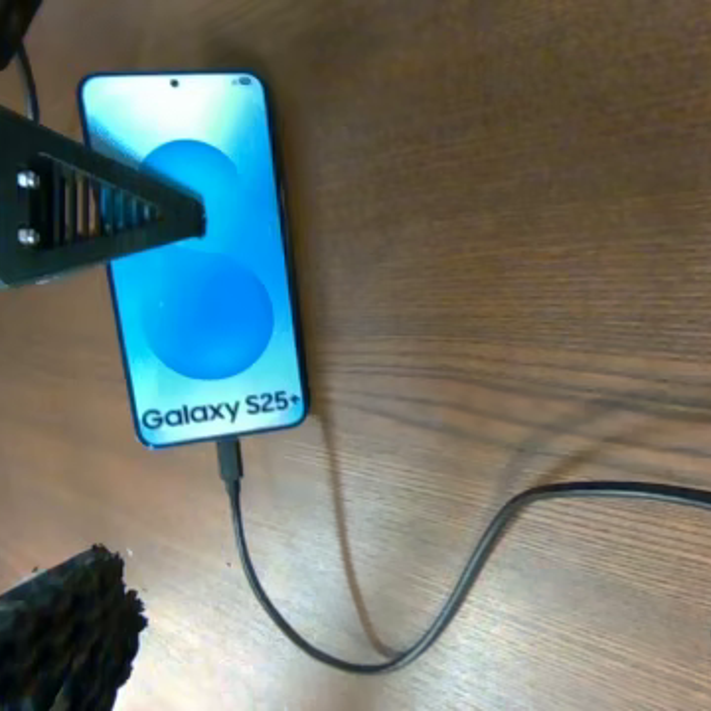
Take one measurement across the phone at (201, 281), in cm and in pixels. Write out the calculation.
Actual size ≈ 15.9 cm
Edge pixels: (169, 74), (226, 435)
Size in pixels = sqrt((226 - 169)^2 + (435 - 74)^2) = 365 px
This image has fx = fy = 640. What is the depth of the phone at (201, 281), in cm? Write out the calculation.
Depth = focal length * actual size / size in pixels = 640 * 15.9 / 365 = 27.9 cm
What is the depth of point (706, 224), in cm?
18.0
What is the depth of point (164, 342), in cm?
28.1
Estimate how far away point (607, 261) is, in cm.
20.0
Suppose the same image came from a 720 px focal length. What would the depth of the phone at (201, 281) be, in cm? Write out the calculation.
Depth = focal length * actual size / size in pixels = 720 * 15.9 / 365 = 31.4 cm
